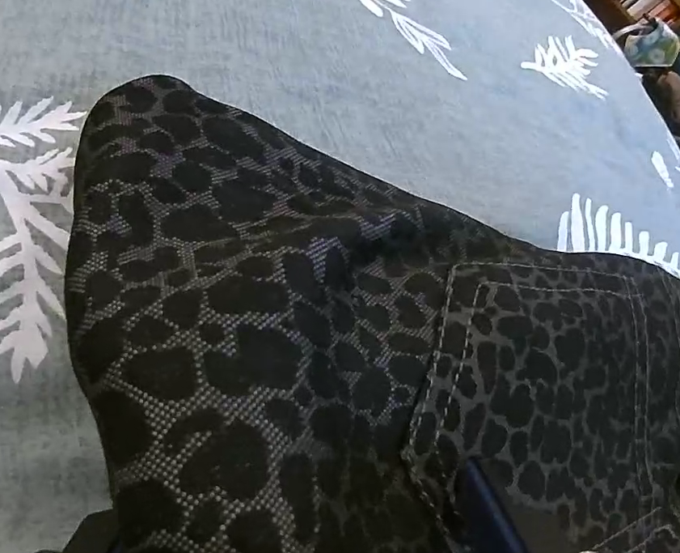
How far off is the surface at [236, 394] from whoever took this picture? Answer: 7.9 centimeters or so.
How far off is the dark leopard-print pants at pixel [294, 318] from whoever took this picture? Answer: 9.4 centimeters or so.
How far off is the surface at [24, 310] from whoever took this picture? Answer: 10.9 centimeters or so.
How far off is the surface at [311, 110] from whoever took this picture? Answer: 21.2 centimeters or so.
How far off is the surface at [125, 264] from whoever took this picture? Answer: 9.6 centimeters or so.
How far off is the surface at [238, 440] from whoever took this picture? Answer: 7.5 centimeters or so.
